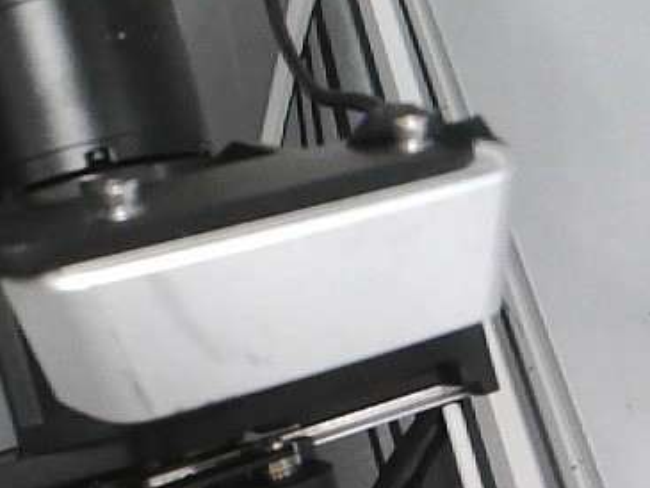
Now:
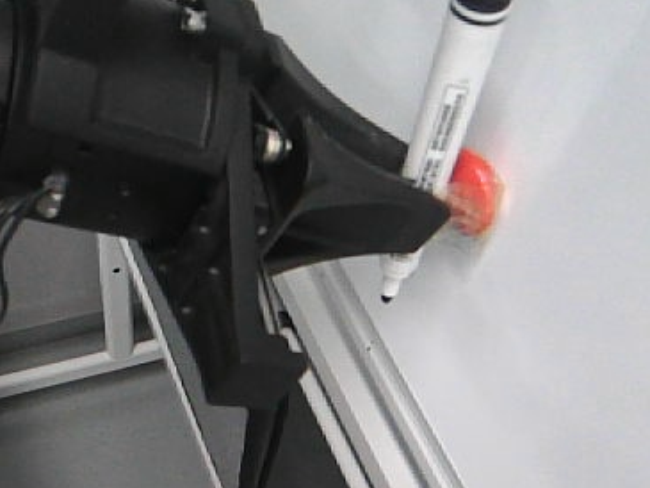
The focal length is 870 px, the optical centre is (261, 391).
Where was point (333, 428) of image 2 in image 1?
out of view
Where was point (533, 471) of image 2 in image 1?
out of view
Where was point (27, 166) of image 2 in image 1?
moved
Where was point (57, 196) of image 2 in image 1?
moved
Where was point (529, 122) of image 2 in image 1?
out of view
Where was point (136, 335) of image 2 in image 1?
hidden
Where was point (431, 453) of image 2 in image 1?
out of view
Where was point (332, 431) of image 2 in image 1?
out of view
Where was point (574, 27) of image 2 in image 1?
out of view
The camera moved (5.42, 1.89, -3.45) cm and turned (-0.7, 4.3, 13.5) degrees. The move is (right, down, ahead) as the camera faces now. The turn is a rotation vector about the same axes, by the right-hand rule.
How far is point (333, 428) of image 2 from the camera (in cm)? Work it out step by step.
Same point in image 1: out of view, so can't triangulate
Depth by eye ≈ 48.3 cm
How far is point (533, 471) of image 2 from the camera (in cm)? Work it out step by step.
Same point in image 1: out of view, so can't triangulate
Depth by eye ≈ 32.7 cm
